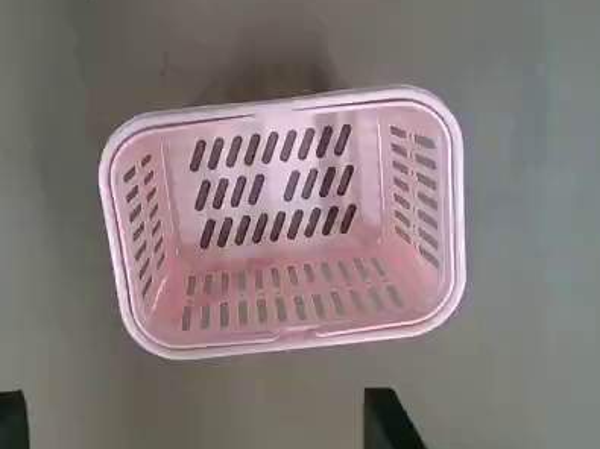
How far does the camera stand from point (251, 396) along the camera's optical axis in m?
0.666

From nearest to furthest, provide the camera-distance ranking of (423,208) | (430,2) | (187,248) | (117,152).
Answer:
1. (117,152)
2. (423,208)
3. (430,2)
4. (187,248)

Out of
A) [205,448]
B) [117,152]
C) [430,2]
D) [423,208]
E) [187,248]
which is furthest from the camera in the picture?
[205,448]

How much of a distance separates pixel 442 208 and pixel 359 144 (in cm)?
14.4

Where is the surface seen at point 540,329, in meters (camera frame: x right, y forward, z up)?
(0.257, 0.675, -0.113)

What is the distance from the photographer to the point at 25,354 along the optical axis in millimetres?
626

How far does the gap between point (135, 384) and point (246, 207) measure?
9.36 inches

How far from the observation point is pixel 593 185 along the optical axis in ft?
2.078

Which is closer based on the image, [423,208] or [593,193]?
[423,208]

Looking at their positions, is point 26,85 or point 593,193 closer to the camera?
point 26,85

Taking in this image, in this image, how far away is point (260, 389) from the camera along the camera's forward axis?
2.179 ft

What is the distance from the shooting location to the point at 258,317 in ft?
1.691

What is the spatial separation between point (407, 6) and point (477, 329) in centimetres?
34.9

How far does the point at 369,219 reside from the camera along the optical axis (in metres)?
0.624

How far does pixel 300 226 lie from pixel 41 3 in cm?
33.8

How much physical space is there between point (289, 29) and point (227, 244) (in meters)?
0.227

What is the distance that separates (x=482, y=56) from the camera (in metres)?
0.585

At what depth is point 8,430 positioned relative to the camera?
12.9cm

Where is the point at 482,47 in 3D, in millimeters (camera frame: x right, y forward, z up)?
(175, 582, 172)

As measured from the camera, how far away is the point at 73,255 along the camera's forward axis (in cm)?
60.0

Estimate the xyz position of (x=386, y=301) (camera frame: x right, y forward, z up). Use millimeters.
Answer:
(73, 526, -66)

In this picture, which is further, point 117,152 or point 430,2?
point 430,2
